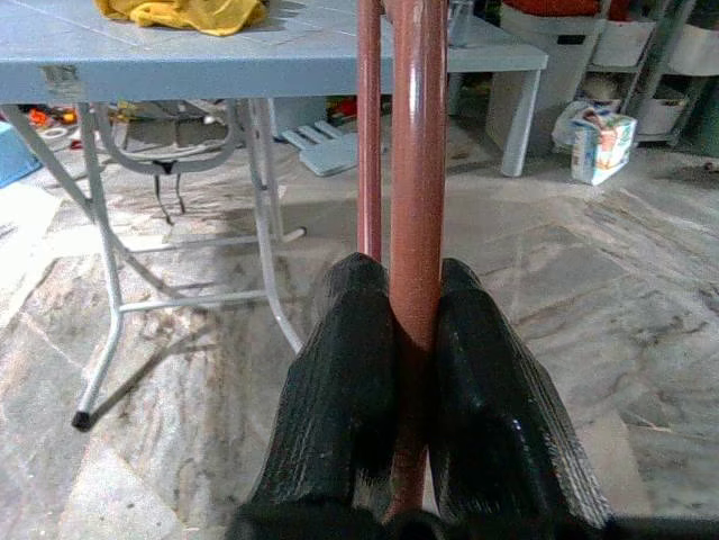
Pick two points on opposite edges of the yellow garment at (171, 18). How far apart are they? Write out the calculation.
Real size ≈ 18.1 cm
Edges: (112, 18), (262, 18)
Size in pixels = 262 - 112 = 150 px
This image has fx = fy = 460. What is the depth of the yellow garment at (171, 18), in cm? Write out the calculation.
Distance from the camera = focal length · real size / size in pixels = 460 · 18.1 / 150 = 55.5 cm
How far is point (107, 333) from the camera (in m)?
1.104
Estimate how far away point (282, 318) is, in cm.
102.8
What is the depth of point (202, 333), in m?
1.112
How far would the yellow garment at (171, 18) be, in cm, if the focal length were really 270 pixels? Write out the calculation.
Distance from the camera = focal length · real size / size in pixels = 270 · 18.1 / 150 = 32.6 cm
